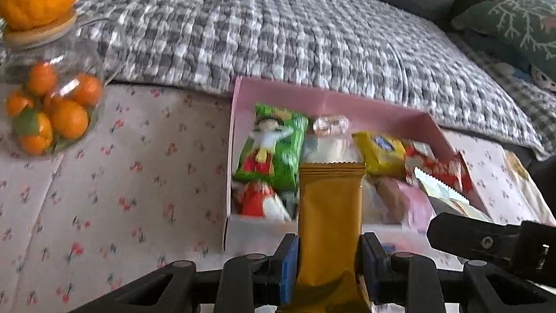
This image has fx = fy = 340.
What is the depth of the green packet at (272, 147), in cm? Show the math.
Physical span ≈ 4.9 cm
Edge pixels: (246, 141), (300, 154)
Span in the image = √((300 - 246)² + (154 - 141)²) = 56 px
Distance = focal length × physical span / span in the image = 340 × 4.9 / 56 = 29.8 cm
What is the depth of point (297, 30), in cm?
43.4
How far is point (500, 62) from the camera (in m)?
0.72
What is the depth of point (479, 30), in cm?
80.6
